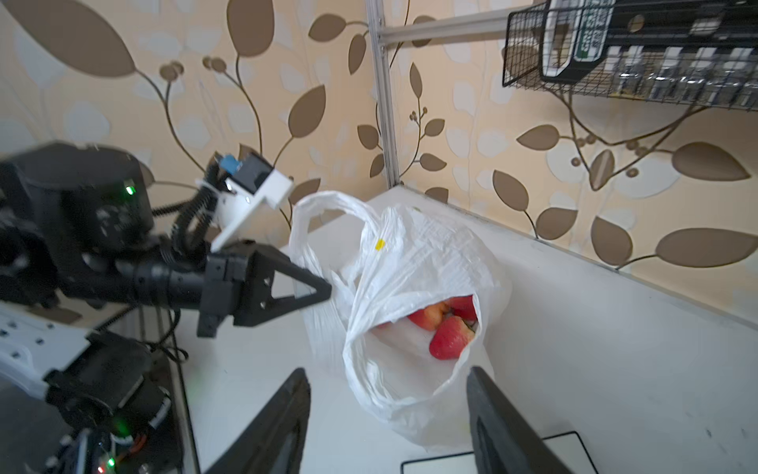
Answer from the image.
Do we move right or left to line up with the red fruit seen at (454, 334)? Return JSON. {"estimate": "right"}
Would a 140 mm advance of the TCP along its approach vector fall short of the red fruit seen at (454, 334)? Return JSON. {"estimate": true}
